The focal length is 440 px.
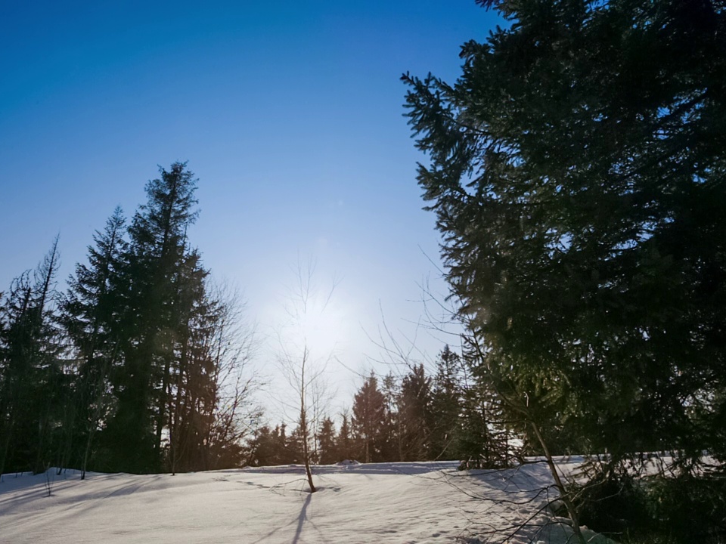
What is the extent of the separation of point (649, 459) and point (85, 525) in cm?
739

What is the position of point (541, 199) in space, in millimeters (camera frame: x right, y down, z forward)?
(2085, -861, 5315)

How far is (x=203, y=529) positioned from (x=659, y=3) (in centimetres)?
879

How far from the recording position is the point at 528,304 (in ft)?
14.9

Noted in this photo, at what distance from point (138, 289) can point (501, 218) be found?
2119 cm

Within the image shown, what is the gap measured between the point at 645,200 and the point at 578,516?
4.63 meters

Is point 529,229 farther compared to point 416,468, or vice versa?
point 416,468

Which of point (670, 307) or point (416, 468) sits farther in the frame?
point (416, 468)

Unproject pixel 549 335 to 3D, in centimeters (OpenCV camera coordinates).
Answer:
(189, 65, 461)

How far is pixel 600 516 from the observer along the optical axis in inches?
263

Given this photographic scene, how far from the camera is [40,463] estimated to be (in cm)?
1412

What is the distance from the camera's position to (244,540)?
17.6 feet

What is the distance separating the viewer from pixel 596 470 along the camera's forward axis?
16.5ft

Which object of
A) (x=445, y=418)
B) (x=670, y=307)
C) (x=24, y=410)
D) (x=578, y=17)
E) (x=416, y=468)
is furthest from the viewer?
(x=24, y=410)

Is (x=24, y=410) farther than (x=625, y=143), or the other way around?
(x=24, y=410)

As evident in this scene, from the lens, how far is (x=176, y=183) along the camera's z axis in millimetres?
24892

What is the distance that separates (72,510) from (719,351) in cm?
977

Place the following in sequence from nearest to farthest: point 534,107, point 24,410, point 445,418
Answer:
point 534,107 < point 445,418 < point 24,410

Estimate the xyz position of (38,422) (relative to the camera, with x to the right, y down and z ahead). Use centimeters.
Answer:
(-1121, 522, 1434)

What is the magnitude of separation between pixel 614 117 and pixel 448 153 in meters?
1.98

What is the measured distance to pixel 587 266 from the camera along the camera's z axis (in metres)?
4.55

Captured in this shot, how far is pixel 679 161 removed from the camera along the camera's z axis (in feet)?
17.4

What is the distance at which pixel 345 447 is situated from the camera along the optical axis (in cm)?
2958
